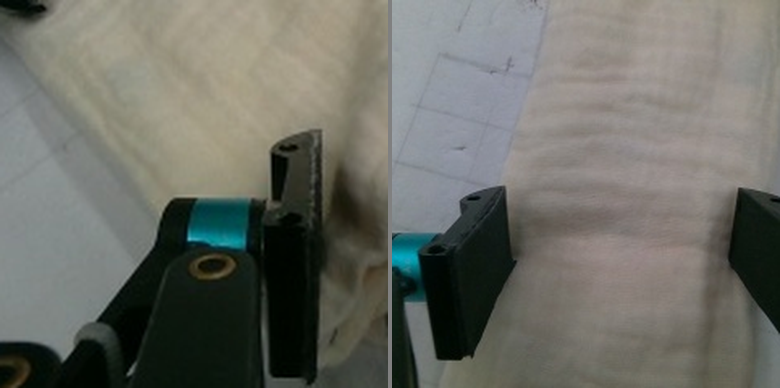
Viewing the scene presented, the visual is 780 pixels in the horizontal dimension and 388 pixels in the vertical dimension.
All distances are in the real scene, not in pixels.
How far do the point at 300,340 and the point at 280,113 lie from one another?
5.0 cm

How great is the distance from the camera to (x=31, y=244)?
0.137 metres

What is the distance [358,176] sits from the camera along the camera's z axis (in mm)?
88

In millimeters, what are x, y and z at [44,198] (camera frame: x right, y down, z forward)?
(-34, 1, 141)

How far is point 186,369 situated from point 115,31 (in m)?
0.096

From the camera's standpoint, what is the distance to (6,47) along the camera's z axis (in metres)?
0.167

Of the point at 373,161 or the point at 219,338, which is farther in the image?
the point at 373,161

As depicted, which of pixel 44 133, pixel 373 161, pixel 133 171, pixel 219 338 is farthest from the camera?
pixel 44 133

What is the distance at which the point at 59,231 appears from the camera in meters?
0.136

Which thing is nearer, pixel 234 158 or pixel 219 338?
pixel 219 338

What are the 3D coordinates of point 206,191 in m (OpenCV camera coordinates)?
(0.003, -0.001, 0.107)

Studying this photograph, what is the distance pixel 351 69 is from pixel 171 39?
0.138ft

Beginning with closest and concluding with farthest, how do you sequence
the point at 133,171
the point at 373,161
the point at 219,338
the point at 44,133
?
the point at 219,338, the point at 373,161, the point at 133,171, the point at 44,133

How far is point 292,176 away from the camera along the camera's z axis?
0.078 metres

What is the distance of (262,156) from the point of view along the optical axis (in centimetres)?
10.5

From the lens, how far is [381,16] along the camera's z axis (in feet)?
0.330

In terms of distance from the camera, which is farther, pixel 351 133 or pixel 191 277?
pixel 351 133

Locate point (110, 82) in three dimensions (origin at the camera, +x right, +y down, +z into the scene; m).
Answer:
(-0.018, -0.025, 0.127)

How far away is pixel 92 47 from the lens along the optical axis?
132 mm

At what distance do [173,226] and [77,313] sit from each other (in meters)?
0.057

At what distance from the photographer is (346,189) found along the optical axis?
90mm

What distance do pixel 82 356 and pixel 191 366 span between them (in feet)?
0.047
